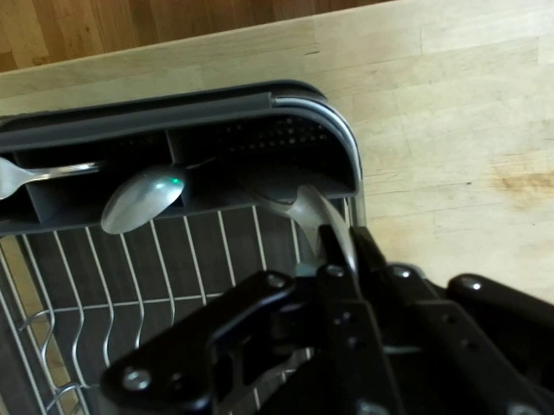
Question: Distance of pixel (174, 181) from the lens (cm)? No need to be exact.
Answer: about 24 centimetres

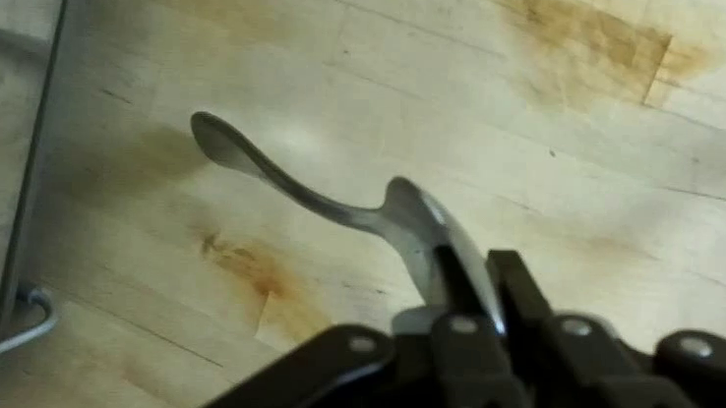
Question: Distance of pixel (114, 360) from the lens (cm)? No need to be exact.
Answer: about 33 centimetres

